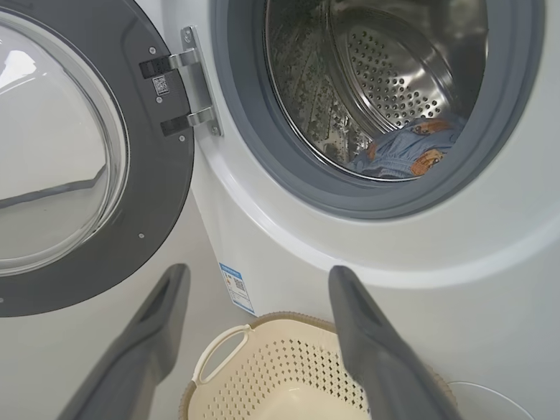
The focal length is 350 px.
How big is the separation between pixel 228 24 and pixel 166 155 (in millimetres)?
176

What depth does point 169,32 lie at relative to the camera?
0.464 m

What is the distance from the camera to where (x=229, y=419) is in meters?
0.481

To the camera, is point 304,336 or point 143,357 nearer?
point 143,357

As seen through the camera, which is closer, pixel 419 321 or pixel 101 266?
pixel 419 321

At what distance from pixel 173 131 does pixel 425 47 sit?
0.443 metres

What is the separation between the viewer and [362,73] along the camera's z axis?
2.385 feet

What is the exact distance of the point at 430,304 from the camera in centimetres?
37.6

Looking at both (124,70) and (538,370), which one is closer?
(538,370)

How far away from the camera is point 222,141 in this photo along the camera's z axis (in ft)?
1.702

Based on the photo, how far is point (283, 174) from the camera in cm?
46.9

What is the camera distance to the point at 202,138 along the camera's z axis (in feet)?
1.729

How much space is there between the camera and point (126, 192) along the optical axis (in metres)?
0.462

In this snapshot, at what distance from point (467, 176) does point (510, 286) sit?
101 millimetres

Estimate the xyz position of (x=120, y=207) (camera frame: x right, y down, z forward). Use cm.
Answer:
(-21.8, -0.4, 46.3)

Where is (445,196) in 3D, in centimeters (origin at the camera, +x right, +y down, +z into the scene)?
(14.8, -1.2, 33.6)

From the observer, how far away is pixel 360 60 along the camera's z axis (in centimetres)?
72.1

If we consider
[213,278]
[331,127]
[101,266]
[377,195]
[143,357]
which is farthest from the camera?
[213,278]

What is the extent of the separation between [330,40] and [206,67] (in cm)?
34.8

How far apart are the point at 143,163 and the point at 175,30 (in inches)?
6.89

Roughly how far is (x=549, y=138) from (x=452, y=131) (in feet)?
0.704

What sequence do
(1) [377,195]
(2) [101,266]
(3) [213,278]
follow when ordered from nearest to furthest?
1. (1) [377,195]
2. (2) [101,266]
3. (3) [213,278]

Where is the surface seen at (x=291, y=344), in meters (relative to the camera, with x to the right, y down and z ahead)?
(0.015, 0.207, 0.532)
